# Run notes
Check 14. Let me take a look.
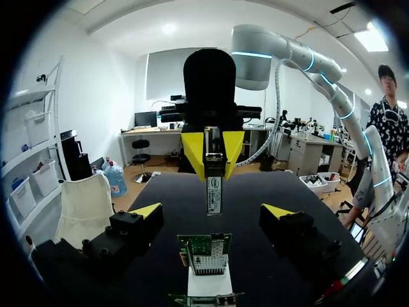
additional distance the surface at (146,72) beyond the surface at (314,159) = 0.87 m.
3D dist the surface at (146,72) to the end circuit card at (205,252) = 3.41 m.
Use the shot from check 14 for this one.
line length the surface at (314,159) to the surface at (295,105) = 1.69 m.
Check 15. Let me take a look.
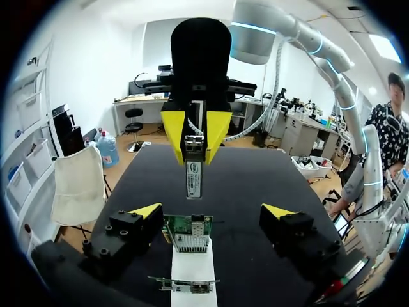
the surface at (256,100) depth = 2.42 m.
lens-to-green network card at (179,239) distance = 0.16 m.
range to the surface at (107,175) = 1.38 m.
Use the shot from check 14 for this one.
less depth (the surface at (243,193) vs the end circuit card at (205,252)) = The end circuit card at (205,252).
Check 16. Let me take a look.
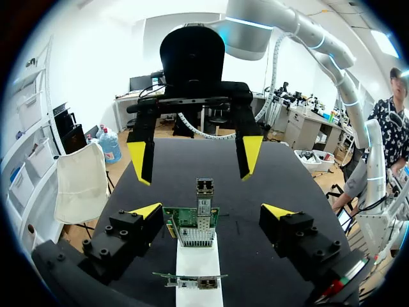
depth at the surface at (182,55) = 0.10 m.
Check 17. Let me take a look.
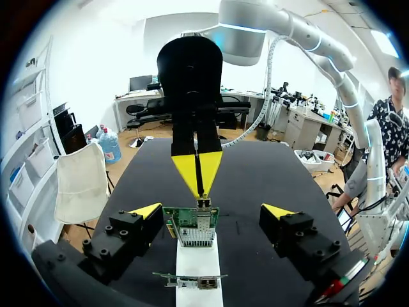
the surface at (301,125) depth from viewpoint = 1.49 m.
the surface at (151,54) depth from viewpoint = 2.03 m.
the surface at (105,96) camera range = 1.66 m.
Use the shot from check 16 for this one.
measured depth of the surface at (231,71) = 2.33 m.
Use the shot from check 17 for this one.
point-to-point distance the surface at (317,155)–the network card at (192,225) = 2.33 m.
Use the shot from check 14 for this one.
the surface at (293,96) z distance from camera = 2.52 m.
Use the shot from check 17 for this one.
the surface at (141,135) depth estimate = 2.24 m.
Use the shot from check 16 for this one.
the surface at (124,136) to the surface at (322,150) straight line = 3.70 m.
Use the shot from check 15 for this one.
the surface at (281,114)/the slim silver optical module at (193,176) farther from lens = The surface at (281,114).
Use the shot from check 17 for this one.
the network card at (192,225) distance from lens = 0.16 m.
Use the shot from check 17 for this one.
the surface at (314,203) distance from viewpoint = 0.31 m.
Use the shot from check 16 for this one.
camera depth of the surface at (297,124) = 1.57 m.
